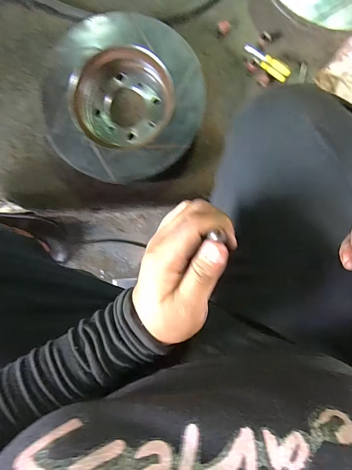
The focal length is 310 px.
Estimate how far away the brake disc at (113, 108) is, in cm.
49.3
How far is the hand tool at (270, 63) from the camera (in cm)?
49.2
